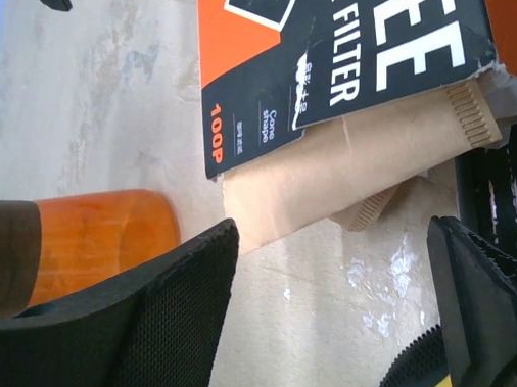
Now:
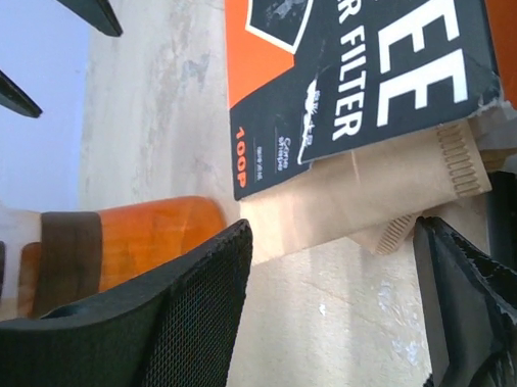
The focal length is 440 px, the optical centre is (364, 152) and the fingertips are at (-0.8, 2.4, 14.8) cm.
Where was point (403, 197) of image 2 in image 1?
[414, 155]
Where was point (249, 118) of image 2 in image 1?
[227, 95]
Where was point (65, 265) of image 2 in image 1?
out of view
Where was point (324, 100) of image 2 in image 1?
[317, 71]
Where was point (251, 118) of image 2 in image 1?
[230, 95]
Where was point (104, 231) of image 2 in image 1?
[43, 222]
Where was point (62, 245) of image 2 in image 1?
out of view
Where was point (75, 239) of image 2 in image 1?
[10, 230]
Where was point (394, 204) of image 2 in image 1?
[405, 164]
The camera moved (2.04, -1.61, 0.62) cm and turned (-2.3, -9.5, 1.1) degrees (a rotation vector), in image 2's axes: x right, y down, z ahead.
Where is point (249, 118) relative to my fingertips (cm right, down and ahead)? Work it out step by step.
Match in image 1: (227, 95)
Lens distortion: small
With the camera's turn undone = (227, 95) rotated by (2.3, 9.5, -1.1) degrees = (302, 81)
Disparity in x = 302 - 249 = 53 px
Pixels from centre = 302 - 364 = -62 px
Depth = (focal length * move right - pixels from centre * move ahead) / disparity = (440 * 2.04 - (-62) * 0.62) / 53 = (897.6 - (-38.44)) / 53 = 936.04 / 53 = 17.7 cm
Right of the camera = (x - centre x) * depth / focal length = (249 - 364) * 17.7 / 440 = -4.6 cm
Down from the camera = (y - centre y) * depth / focal length = (118 - 152) * 17.7 / 440 = -1.4 cm
Offset = (right, down, depth) - fingertips = (-4.6, -1.4, 17.7) - (-0.8, 2.4, 14.8) = (-3.8, -3.8, 2.9) cm
Would closing now pinch that exact spot? no
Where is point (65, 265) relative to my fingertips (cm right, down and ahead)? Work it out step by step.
Match in image 1: out of view, so can't triangulate
Estimated depth ~ 23.3 cm
Right of the camera ~ -16.0 cm
Down from the camera ~ 6.1 cm
Offset = (right, down, depth) - fingertips = (-16.0, 6.1, 23.3) - (-0.8, 2.4, 14.8) = (-15.2, 3.7, 8.5) cm
Would closing now pinch that exact spot? no
